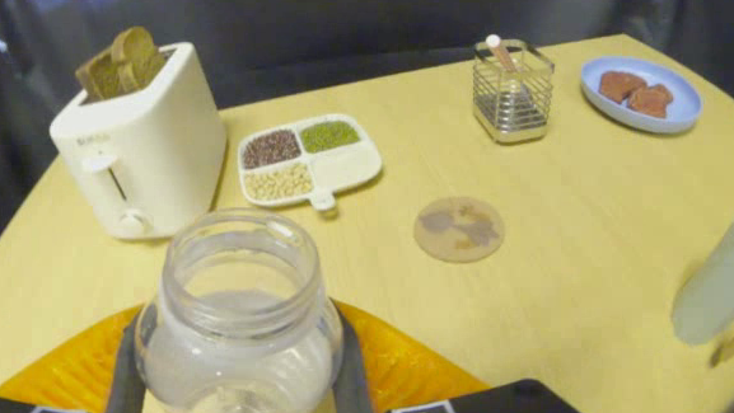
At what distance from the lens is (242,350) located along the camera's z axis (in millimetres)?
101

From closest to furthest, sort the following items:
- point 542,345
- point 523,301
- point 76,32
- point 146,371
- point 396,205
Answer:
point 146,371 < point 542,345 < point 523,301 < point 396,205 < point 76,32

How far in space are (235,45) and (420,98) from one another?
338 millimetres

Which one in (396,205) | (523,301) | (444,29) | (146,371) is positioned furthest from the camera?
(444,29)

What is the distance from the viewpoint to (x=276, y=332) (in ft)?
0.335

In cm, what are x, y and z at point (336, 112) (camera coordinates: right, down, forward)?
(-4.0, -15.2, 57.7)

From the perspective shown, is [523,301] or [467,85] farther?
[467,85]

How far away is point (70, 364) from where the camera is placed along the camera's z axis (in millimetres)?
88

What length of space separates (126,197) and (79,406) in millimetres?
324

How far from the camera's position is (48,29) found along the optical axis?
511mm

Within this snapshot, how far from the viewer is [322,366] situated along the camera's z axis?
0.112 meters

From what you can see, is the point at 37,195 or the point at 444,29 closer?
the point at 37,195

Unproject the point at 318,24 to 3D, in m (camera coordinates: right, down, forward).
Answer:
(-0.070, -0.359, 0.657)

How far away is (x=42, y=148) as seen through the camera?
0.598m

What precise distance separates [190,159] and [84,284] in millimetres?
185

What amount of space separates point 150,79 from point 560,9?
817mm

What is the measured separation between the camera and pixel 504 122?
46.4cm

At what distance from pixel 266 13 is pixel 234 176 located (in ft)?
1.190

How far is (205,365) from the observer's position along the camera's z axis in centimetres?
9.9

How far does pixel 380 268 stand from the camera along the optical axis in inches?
14.28

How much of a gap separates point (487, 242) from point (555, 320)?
11.0 centimetres

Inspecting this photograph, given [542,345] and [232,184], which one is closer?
[542,345]

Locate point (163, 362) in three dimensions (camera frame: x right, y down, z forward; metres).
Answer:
(-0.052, 0.053, 0.099)
